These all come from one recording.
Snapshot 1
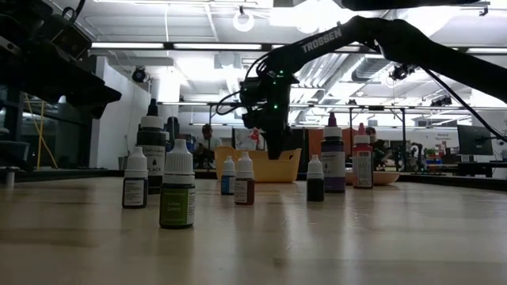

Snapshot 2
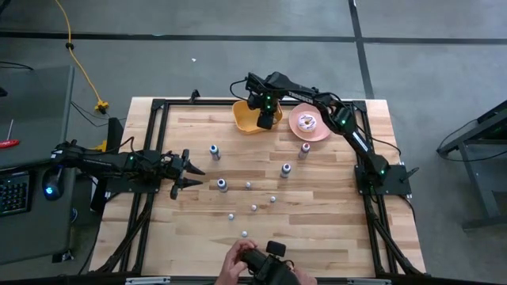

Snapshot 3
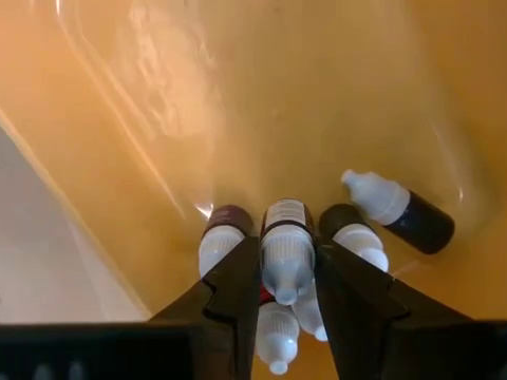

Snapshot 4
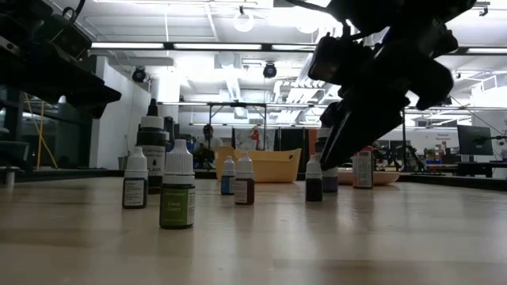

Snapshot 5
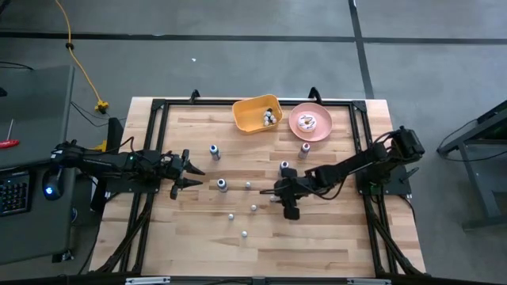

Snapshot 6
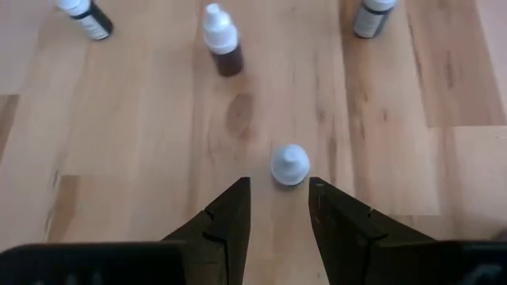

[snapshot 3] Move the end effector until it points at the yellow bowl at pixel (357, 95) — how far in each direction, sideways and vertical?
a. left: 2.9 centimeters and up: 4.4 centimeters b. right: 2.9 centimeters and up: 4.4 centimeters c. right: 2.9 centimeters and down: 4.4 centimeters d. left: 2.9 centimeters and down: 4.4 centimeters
b
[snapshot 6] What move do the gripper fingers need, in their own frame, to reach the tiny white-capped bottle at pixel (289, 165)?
right: 0.2 centimeters, up: 1.1 centimeters and back: 0.1 centimeters
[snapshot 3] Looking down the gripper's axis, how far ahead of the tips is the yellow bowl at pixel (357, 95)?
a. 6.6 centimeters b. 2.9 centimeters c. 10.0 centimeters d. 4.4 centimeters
d
